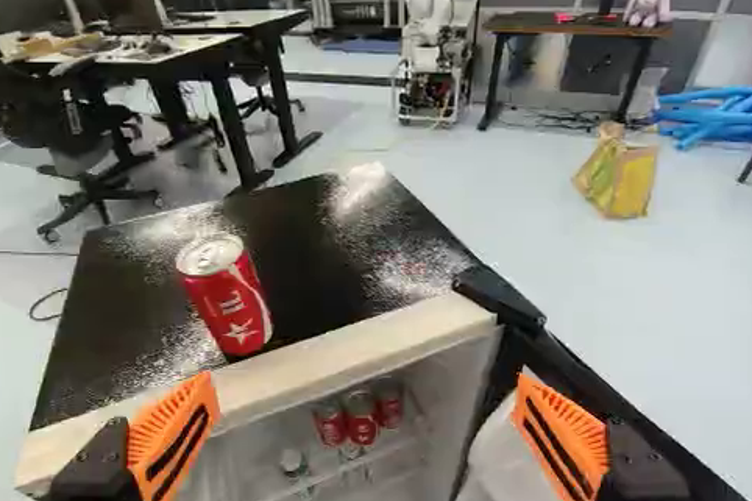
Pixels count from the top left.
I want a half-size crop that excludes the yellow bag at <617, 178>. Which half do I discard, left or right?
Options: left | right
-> right
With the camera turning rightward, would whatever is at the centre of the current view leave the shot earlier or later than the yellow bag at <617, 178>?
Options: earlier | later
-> earlier
